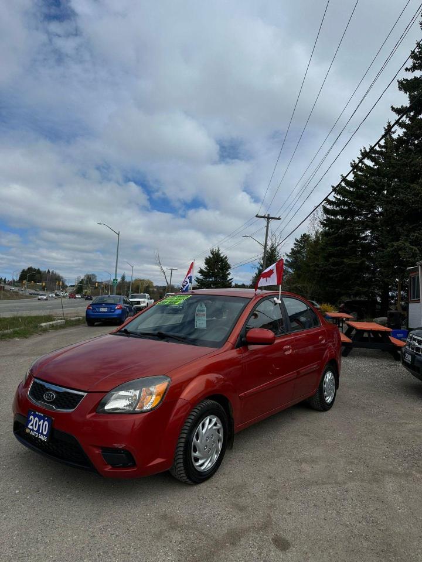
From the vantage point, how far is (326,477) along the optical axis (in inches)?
126

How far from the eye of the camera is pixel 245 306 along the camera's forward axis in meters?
3.86

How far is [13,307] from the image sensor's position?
34438 mm

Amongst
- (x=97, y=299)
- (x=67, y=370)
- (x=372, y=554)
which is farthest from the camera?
(x=97, y=299)

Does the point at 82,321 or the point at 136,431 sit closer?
the point at 136,431

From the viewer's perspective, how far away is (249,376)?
11.3ft

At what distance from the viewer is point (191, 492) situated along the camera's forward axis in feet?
9.36

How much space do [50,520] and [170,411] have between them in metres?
0.99

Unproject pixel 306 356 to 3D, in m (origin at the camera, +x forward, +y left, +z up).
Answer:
(4.41, -1.10, -0.87)

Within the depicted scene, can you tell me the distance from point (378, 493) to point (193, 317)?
2165mm

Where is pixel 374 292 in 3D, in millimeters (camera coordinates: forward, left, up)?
(28078, -12002, -837)

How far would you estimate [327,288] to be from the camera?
29.7 meters

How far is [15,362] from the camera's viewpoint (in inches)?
296

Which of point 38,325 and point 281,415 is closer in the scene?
point 281,415

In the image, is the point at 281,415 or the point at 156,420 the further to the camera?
the point at 281,415

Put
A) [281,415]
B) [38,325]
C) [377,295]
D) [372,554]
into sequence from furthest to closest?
[377,295] > [38,325] > [281,415] > [372,554]

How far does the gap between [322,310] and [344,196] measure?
9702mm

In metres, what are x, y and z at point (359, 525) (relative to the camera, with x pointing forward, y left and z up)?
(2.55, -0.99, -1.63)

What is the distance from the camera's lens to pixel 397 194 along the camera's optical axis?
59.8 ft

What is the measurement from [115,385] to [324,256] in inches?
1157

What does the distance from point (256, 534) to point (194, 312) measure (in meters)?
2.05

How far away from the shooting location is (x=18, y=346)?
9.63 meters

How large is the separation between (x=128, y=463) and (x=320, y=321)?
335 centimetres
